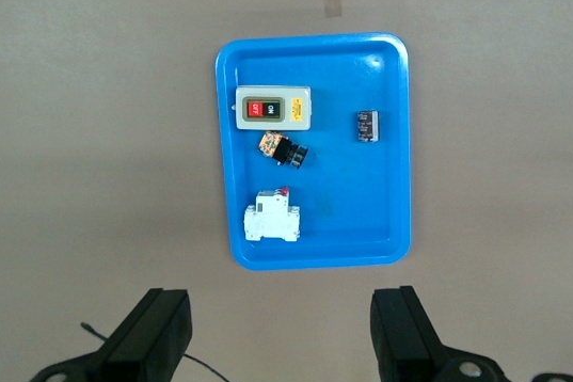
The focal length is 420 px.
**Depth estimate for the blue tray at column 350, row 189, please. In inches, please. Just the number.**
24.6

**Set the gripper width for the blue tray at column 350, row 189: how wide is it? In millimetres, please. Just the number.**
262

